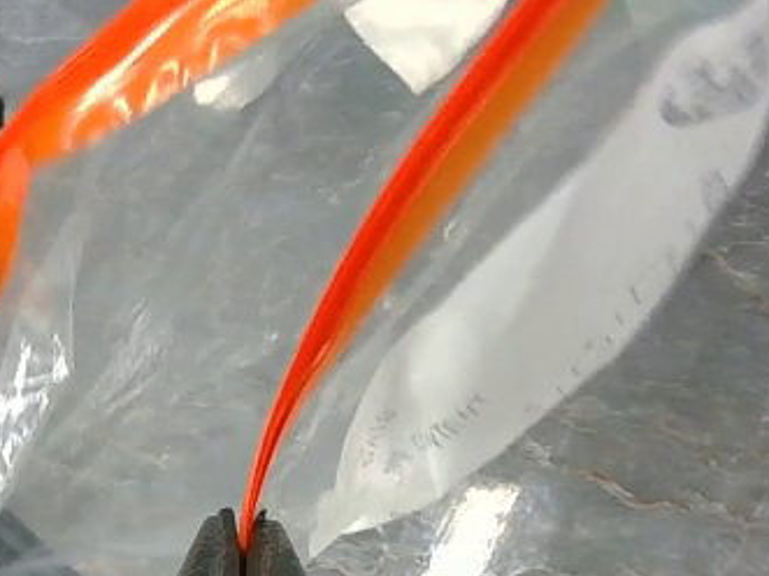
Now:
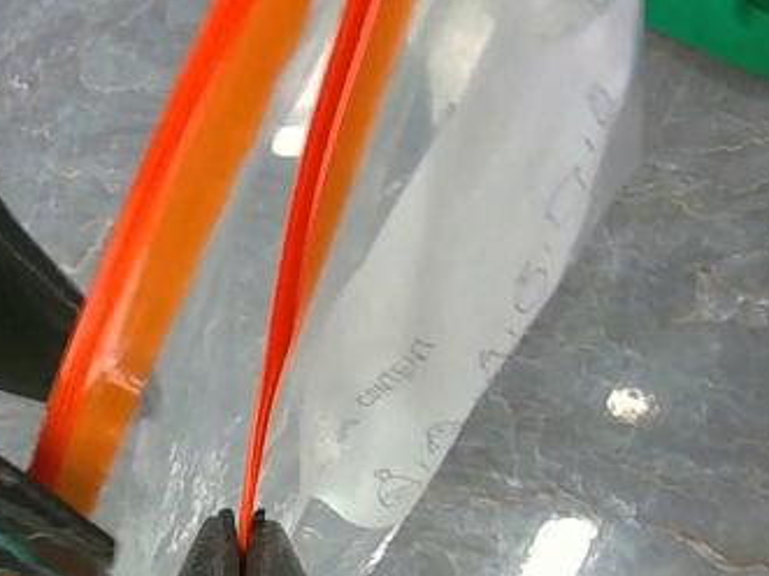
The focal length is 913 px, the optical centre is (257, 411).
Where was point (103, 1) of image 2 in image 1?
out of view
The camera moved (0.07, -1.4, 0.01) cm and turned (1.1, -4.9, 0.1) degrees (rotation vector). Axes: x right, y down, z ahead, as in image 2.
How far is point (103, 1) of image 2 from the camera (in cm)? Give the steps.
Match in image 1: out of view, so can't triangulate
Depth by eye ≈ 57.1 cm
